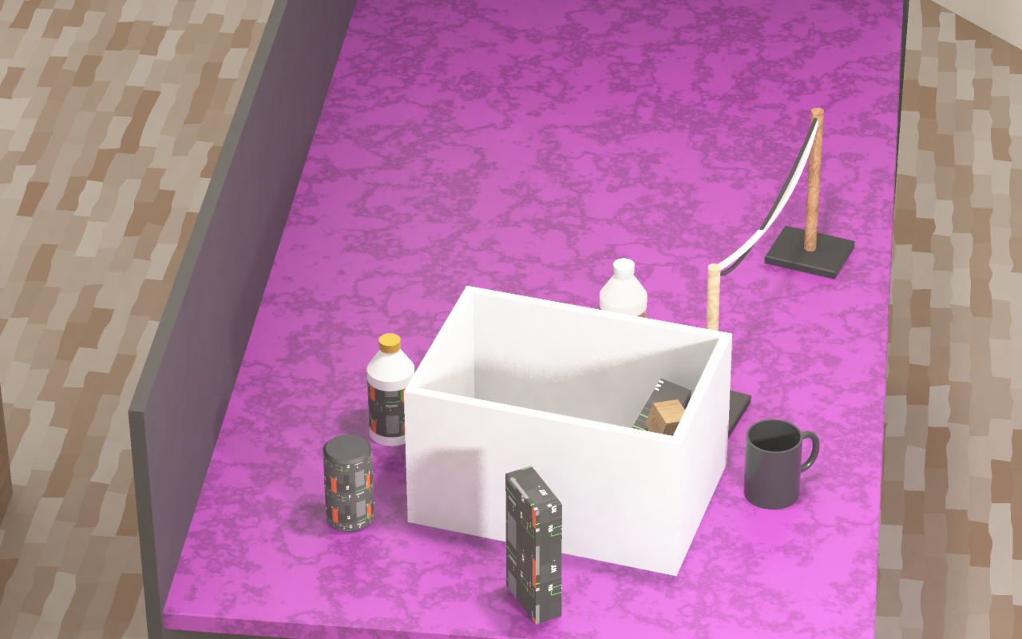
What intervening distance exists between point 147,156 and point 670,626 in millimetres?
2782

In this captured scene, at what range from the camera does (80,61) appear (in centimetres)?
717.1

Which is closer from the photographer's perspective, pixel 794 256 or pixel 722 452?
pixel 722 452

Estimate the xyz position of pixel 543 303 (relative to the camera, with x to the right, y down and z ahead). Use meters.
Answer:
(0.044, -0.023, 4.576)

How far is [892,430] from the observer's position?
607.7cm

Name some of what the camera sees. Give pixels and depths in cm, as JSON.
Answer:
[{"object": "block", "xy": [665, 417], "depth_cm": 443.6}, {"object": "mug", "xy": [775, 462], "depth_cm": 450.6}]

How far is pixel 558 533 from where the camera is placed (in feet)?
14.068

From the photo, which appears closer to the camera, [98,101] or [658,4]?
[658,4]

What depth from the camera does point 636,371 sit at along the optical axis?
458.3cm

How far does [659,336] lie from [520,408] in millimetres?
266

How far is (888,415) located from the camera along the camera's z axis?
20.055 ft

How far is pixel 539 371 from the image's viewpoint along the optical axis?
15.214 feet

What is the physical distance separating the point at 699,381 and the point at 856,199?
0.743m

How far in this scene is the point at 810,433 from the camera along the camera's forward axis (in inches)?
179.40

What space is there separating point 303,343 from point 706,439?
71.0cm

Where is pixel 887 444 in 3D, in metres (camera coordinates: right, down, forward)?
(0.683, 0.227, 6.041)

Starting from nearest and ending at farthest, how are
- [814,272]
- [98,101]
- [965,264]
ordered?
[814,272]
[965,264]
[98,101]

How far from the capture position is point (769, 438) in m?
4.575
